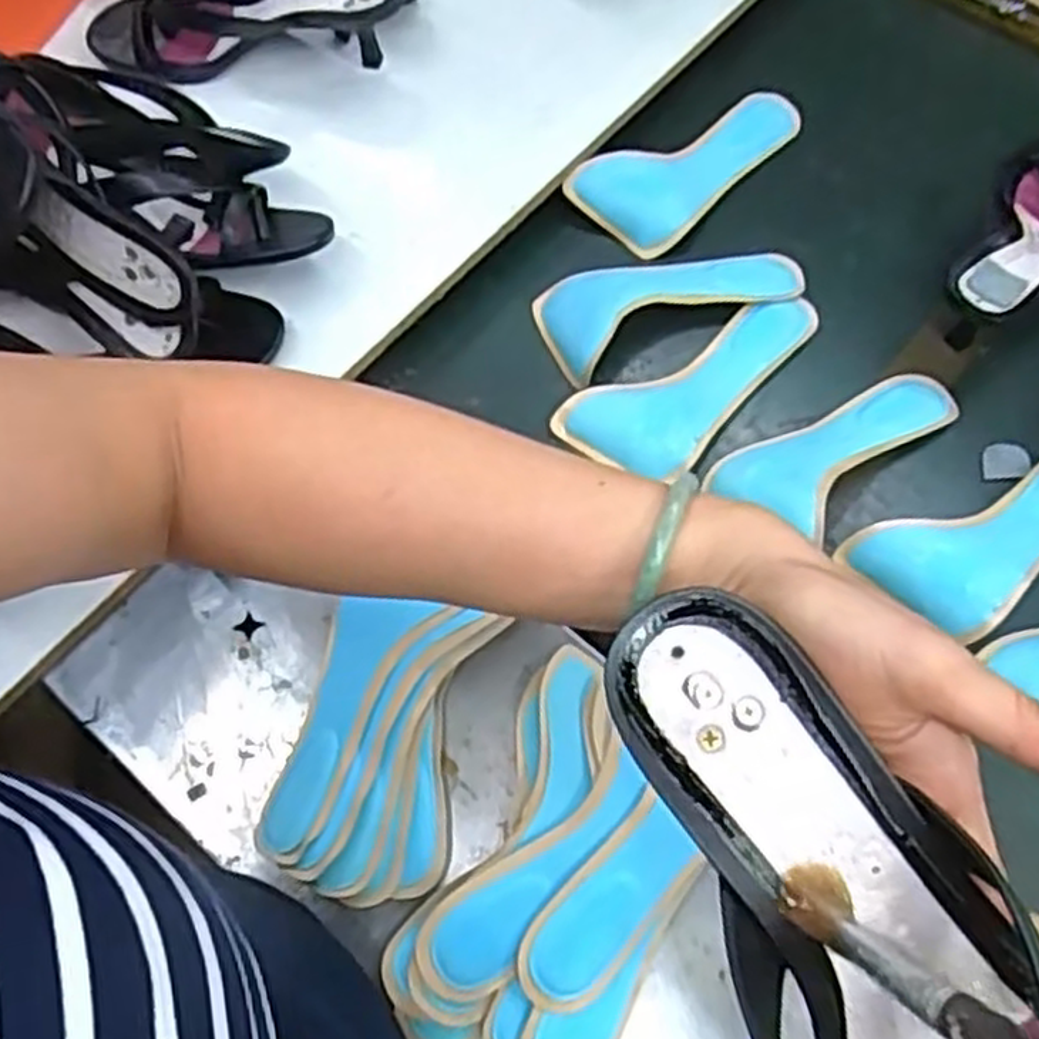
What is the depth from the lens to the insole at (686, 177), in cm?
74.3
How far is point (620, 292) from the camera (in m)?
0.675
